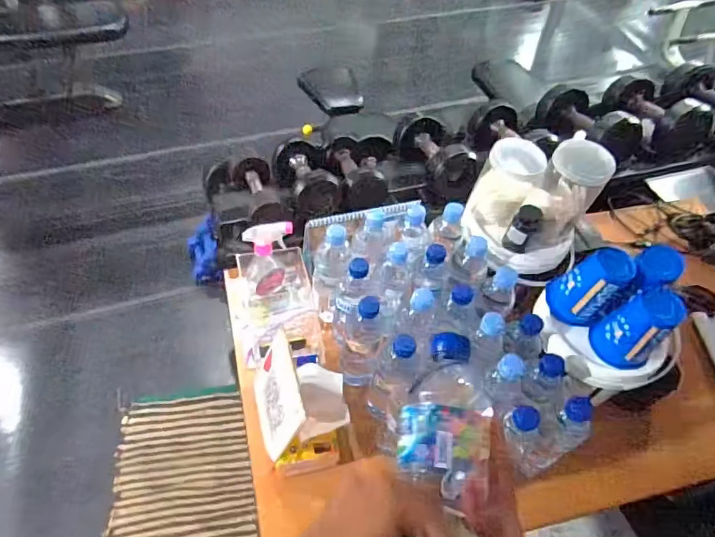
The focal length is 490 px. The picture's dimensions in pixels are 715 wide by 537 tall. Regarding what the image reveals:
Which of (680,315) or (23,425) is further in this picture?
(23,425)

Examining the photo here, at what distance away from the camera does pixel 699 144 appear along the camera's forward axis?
4.851ft

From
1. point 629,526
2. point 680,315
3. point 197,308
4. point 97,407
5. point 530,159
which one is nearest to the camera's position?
point 680,315

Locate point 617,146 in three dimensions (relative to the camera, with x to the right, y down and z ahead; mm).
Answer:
(672, -316, 1321)

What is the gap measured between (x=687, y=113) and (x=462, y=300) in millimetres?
1080

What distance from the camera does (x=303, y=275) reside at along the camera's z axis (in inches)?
41.64

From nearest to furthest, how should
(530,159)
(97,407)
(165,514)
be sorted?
(530,159)
(165,514)
(97,407)

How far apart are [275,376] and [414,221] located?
0.362 m

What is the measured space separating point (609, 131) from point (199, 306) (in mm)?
1613

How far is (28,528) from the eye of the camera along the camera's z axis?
4.656ft

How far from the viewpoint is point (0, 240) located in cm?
220.1

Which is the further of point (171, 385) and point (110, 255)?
point (110, 255)

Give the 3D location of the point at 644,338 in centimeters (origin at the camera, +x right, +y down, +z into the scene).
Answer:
(40.1, 9.9, 71.6)

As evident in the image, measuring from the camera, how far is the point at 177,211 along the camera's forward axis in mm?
2401

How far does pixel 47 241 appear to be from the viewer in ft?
6.940

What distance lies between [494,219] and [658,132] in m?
0.866

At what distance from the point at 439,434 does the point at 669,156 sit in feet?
4.876

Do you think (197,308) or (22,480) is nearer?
(22,480)

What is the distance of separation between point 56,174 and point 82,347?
97.6cm

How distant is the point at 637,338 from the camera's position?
73.0 centimetres

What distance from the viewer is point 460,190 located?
1.145 metres

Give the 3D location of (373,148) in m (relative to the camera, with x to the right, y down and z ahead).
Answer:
(0.053, -0.414, 1.711)

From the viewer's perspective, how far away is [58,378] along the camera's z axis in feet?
5.982
